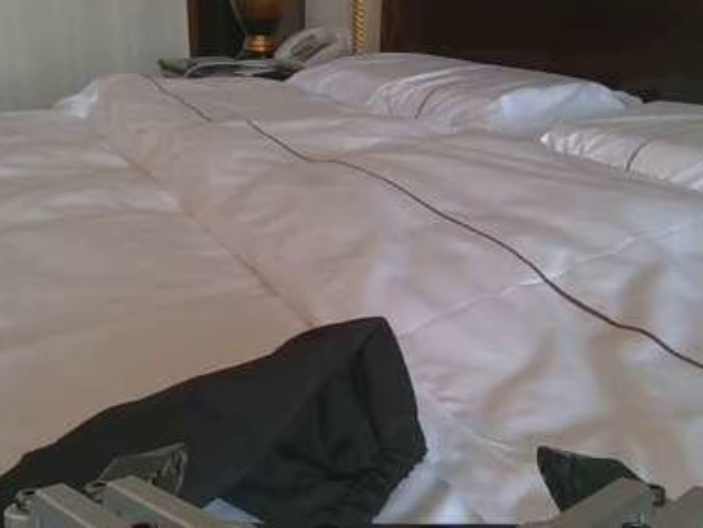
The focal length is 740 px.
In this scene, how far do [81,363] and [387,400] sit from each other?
0.277 m

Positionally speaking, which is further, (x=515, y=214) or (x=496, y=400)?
(x=515, y=214)

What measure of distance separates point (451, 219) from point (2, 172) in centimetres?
74.9

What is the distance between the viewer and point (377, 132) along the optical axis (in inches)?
42.12

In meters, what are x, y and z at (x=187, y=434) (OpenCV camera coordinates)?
(-0.086, 0.089, 0.381)

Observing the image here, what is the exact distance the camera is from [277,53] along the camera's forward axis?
2382 millimetres

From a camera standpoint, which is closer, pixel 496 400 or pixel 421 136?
pixel 496 400

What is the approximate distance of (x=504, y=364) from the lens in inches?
21.62

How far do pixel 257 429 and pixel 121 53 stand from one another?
11.900 feet

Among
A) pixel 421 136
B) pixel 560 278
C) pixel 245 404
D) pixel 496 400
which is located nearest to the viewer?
pixel 245 404

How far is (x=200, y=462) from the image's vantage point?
367mm

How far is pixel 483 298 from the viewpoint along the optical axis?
623 millimetres

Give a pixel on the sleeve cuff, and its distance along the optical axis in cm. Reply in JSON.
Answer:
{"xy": [334, 427], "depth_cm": 43.8}

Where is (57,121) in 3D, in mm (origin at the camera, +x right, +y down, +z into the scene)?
(-652, -316, 1622)

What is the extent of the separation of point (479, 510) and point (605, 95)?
4.427ft

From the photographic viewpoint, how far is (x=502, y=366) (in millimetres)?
547

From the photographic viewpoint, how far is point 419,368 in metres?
0.551

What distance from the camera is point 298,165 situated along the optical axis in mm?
961
